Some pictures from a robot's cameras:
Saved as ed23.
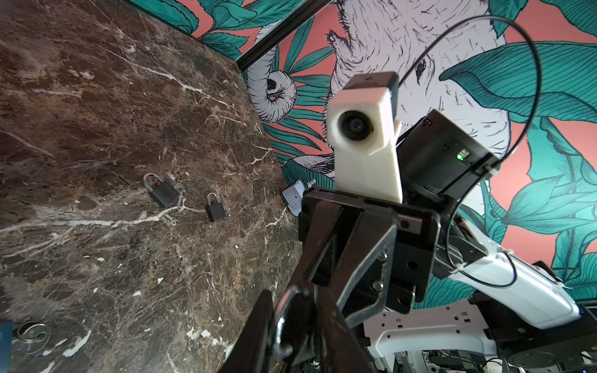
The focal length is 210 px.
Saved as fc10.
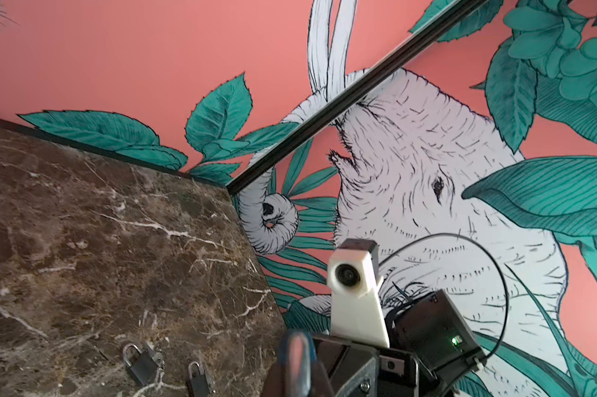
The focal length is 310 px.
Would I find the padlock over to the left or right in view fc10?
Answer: left
